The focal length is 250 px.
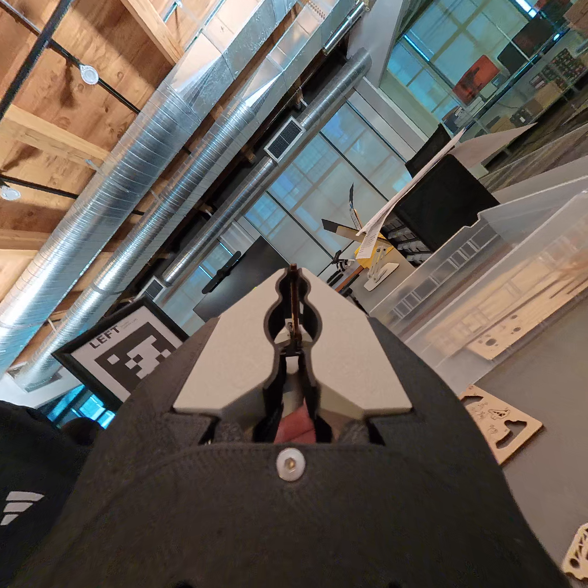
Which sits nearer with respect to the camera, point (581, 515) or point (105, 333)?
point (581, 515)

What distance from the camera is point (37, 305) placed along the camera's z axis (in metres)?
2.808

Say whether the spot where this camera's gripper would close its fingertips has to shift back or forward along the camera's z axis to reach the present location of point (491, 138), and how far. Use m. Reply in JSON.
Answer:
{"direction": "forward", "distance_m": 0.381}

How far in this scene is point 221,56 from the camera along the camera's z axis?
2.209 metres

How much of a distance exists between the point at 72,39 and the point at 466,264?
3133 millimetres

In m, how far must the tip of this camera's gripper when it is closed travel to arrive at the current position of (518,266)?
0.285

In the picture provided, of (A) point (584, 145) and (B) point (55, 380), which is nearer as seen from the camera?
(A) point (584, 145)

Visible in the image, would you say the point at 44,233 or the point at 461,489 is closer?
the point at 461,489

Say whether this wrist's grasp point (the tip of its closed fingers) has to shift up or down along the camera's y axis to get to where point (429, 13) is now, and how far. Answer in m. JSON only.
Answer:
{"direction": "up", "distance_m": 4.489}

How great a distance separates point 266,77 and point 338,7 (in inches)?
41.10

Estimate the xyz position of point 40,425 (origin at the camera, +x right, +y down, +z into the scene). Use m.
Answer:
(-0.283, 0.147, 0.276)

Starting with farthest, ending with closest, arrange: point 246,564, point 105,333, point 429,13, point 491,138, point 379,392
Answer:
point 429,13
point 105,333
point 491,138
point 379,392
point 246,564

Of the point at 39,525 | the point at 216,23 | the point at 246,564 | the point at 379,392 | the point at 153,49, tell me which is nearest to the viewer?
the point at 246,564

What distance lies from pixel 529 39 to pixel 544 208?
5781mm

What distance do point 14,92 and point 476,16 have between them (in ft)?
19.611

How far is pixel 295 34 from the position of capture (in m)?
2.739

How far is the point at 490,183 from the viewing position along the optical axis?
3533 millimetres

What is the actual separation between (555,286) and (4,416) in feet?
2.026

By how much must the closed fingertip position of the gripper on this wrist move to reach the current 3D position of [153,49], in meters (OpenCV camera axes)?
(-1.337, -2.310, 2.190)

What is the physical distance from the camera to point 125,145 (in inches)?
91.39

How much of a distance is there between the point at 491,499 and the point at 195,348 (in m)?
0.081

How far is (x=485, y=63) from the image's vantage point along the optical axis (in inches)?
152.25

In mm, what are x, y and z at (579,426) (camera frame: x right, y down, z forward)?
(233, 108, 201)

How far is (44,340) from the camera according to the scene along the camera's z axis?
11.831 ft

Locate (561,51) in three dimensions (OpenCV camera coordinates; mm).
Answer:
(3845, -3484, 3546)

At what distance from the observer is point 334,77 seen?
402.6 cm

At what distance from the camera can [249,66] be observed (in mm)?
3069
